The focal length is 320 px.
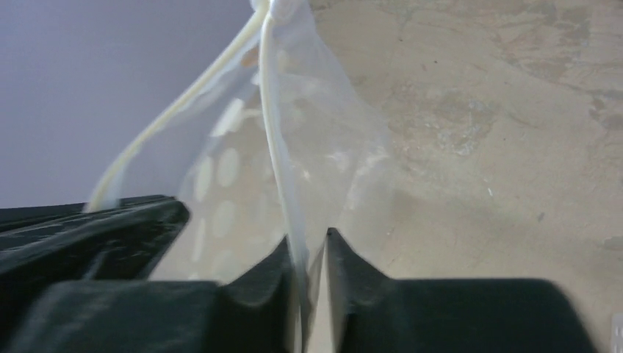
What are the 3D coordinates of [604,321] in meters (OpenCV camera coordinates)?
(0.255, 0.125, 0.281)

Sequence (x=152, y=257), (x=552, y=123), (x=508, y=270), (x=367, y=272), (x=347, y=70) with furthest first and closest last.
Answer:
1. (x=347, y=70)
2. (x=552, y=123)
3. (x=508, y=270)
4. (x=152, y=257)
5. (x=367, y=272)

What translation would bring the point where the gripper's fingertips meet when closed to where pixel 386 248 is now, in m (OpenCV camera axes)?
(0.085, 0.056, 0.235)

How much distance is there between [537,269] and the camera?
0.31 meters

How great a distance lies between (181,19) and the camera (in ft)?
1.54

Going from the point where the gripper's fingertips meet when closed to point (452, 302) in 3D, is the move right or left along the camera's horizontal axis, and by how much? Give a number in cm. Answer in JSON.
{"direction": "right", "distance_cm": 1.6}

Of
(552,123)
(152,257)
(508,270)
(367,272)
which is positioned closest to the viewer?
(367,272)

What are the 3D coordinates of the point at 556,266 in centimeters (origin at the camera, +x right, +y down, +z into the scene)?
(23.3, 8.3, 30.7)

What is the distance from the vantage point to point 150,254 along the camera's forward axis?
0.404 feet

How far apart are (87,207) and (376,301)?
109 millimetres

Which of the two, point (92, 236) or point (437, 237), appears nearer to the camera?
point (92, 236)

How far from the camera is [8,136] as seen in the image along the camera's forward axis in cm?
36.4

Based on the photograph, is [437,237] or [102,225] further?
[437,237]

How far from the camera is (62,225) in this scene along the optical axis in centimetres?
9.5

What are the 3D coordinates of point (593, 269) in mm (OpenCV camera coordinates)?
(258, 83, 295)

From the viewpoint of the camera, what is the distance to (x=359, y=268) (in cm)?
9.3

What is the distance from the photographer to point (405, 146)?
1.358 feet

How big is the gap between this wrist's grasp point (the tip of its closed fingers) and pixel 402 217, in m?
0.26

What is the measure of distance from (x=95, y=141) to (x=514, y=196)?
532mm

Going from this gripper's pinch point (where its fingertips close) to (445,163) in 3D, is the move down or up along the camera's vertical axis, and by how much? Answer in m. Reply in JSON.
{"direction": "up", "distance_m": 0.047}

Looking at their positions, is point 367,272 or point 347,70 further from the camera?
point 347,70

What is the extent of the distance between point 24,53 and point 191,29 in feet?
0.69

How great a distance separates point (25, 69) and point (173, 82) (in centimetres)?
17.4

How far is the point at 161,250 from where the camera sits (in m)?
0.13

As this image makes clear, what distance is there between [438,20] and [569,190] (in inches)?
11.20

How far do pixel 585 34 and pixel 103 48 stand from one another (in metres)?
0.58

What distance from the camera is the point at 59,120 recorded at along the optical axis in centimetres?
39.7
